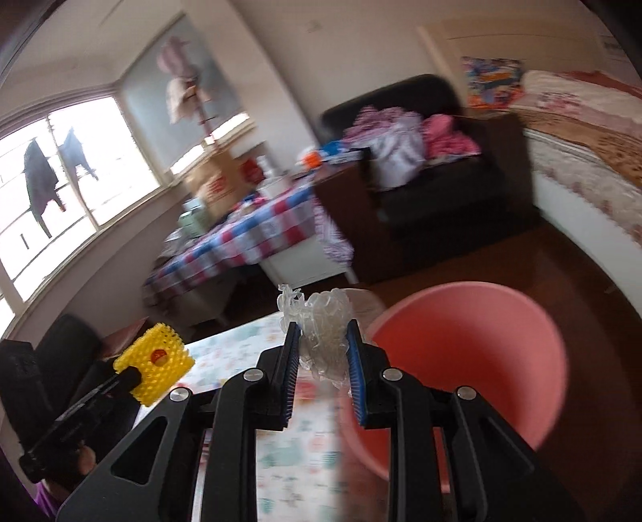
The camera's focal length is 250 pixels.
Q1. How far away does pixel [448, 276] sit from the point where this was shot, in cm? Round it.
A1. I'd estimate 94 cm.

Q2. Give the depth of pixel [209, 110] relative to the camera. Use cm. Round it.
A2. Its depth is about 135 cm.

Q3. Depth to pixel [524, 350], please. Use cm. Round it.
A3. It's about 20 cm away.

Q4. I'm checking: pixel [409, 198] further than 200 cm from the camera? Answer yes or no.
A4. no

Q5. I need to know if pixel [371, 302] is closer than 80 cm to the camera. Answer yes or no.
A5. yes

